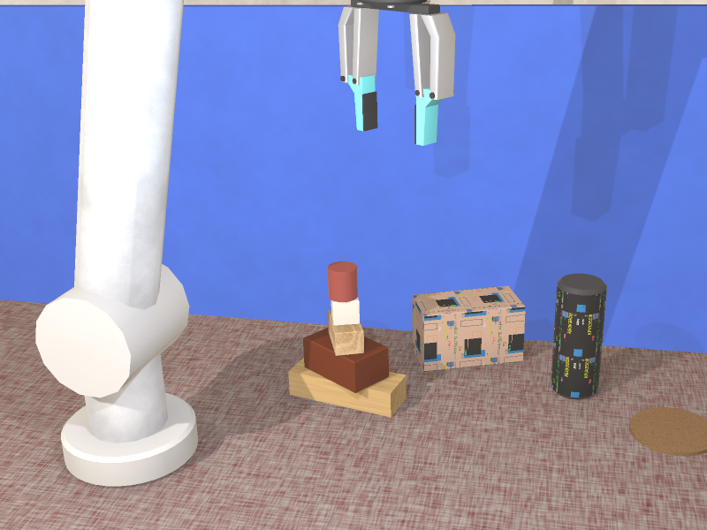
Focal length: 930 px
**Question:** For the log: distance between the can at (578, 336) and the block at (345, 337) (centimetres)? Round it.
**Answer:** The vector from the can at (578, 336) to the block at (345, 337) has a length of 25 cm.

**Question:** Say the depth of the block at (345, 337). (Unit: centimetres) Round it.
**Answer:** The block at (345, 337) sits 99 cm from the camera.

**Question:** How far does the camera sit from the can at (578, 336) (centimetres)? Round it.
**Answer:** The can at (578, 336) lies at roughly 100 cm from the camera.

**Question:** Relative to the camera, is the cylinder at (342, 281) farther off than the point at (77, 51)? Yes or no?
**Answer:** no

**Question:** Depth to the point at (453, 8), please. (Unit: centimetres) Round it.
**Answer:** The range from the camera to the point at (453, 8) is 131 cm.

**Question:** Going by depth from the camera, is the point at (337, 405) the nearer one relative to the point at (603, 39)? Yes or no?
**Answer:** yes

**Question:** Which of these two is further from the camera: the point at (373, 363), the point at (515, 77)?
**Answer:** Between the point at (373, 363) and the point at (515, 77), the one lying at greater depth is the point at (515, 77).

**Question:** how far away is the cylinder at (342, 281) from the point at (515, 77)
(Unit: centimetres) Round it.
**Answer:** The Euclidean distance from the point at (515, 77) to the cylinder at (342, 281) measures 50 cm.

